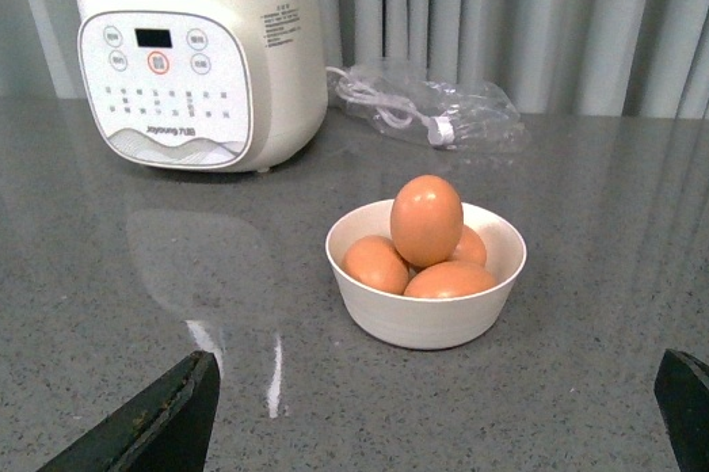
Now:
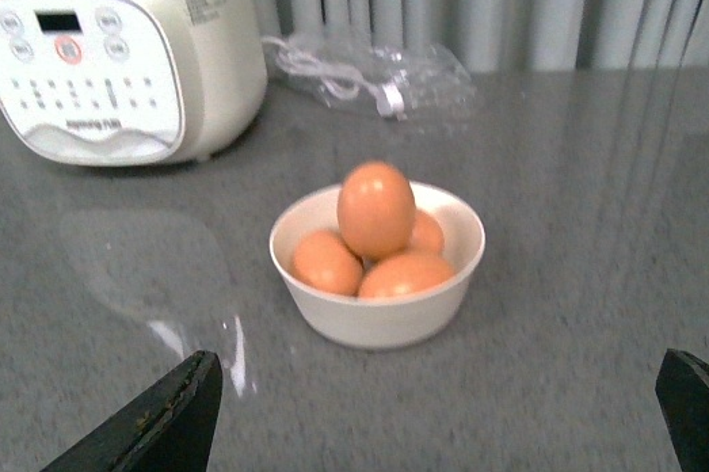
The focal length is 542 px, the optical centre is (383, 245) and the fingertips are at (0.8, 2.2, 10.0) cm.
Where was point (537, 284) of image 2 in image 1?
[573, 305]
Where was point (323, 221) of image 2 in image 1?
[375, 228]
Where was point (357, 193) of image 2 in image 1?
[410, 201]
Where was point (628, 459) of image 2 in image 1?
[653, 469]
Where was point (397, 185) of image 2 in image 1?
[449, 196]
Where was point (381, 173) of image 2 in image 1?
[434, 185]
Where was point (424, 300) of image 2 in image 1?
[466, 304]
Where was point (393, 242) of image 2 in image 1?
[440, 251]
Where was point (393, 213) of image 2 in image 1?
[443, 222]
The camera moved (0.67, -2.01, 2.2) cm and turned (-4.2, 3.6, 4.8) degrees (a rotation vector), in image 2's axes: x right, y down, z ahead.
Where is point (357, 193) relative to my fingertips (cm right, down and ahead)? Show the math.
Same point in image 1: (410, 201)
Lens distortion: small
With the camera's turn undone = (410, 201) rotated by (4.2, -3.6, -4.8) degrees = (371, 160)
Parallax in y = 160 - 193 = -33 px
Pixels from centre = 160 - 245 = -85 px
Depth = (focal length * move down - pixels from centre * move ahead) / parallax = (542 * (-2.01) - (-85) * 2.2) / (-33) = (-1089.42 - (-187)) / (-33) = -902.42 / (-33) = 27.3 cm
Right of the camera = (x - centre x) * depth / focal length = (357 - 383) * 27.3 / 542 = -1.3 cm
Down from the camera = (y - centre y) * depth / focal length = (193 - 245) * 27.3 / 542 = -2.6 cm
From the fingertips = (right, down, depth) - fingertips = (-1.3, -2.6, 27.3) - (0.8, 2.2, 10.0) = (-2.1, -4.8, 17.3) cm
Would closing now pinch that exact spot? no
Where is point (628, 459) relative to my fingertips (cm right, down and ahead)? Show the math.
Same point in image 1: (653, 469)
Lens distortion: small
With the camera's turn undone = (653, 469) rotated by (4.2, -3.6, -4.8) degrees = (621, 398)
Parallax in y = 398 - 459 = -61 px
Pixels from centre = 398 - 245 = 153 px
Depth = (focal length * move down - pixels from centre * move ahead) / parallax = (542 * (-2.01) - 153 * 2.2) / (-61) = (-1089.42 - 336.6) / (-61) = -1426.02 / (-61) = 23.4 cm
Right of the camera = (x - centre x) * depth / focal length = (628 - 383) * 23.4 / 542 = 10.6 cm
Down from the camera = (y - centre y) * depth / focal length = (459 - 245) * 23.4 / 542 = 9.2 cm
From the fingertips = (right, down, depth) - fingertips = (10.6, 9.2, 23.4) - (0.8, 2.2, 10.0) = (9.8, 7.0, 13.4) cm
Would closing now pinch that exact spot? no
